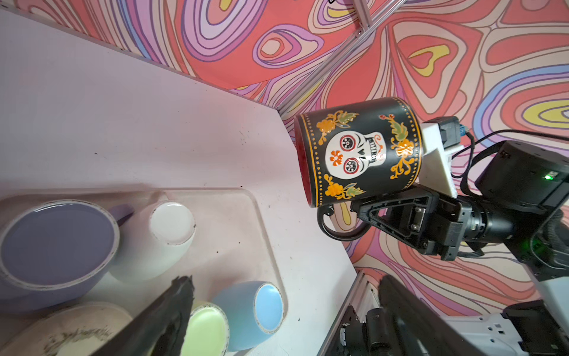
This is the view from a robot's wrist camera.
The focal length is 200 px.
If the blue mug at (249, 302) is the target, is a rightward correction in the camera view the wrong move? Answer in JSON. Answer: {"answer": "yes"}
Would turning the camera right reduce the error in centring the white mug at (158, 231)? Answer in JSON. Answer: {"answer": "no"}
After a 90-degree counterclockwise rotation of the image, is the white mug at (158, 231) positioned above or below the blue mug at (249, 302)? Answer in JSON. Answer: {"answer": "below"}
